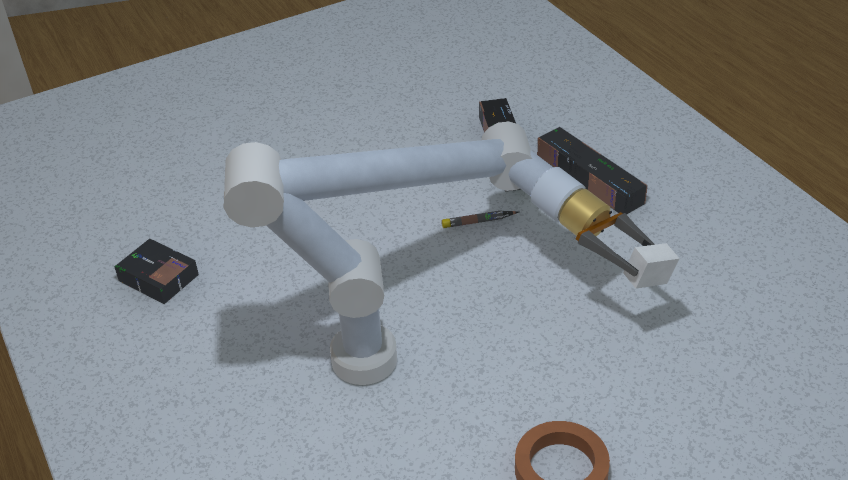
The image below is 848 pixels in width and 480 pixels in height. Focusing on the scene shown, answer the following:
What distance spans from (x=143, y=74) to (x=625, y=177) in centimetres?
90.8

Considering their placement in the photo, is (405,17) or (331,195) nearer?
(331,195)

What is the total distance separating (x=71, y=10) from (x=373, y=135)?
8.277 ft

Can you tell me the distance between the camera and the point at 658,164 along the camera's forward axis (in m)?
1.703

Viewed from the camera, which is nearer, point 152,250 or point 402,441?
point 402,441

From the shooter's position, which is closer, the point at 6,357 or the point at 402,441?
the point at 402,441

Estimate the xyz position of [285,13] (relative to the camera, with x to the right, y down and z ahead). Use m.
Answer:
(-0.493, -0.806, 3.833)

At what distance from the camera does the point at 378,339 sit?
4.493 ft

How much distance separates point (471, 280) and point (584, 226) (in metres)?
0.211

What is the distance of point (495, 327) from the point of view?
1.451 metres

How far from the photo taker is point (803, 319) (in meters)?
1.439

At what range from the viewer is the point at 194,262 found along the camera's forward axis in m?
1.534

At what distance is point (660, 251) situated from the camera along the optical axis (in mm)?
1349

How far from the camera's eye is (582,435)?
4.198ft

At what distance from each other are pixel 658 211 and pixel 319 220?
1.977 feet

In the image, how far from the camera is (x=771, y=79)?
339.4 cm

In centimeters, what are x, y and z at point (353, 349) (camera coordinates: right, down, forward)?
(-8.9, 13.9, 136.5)
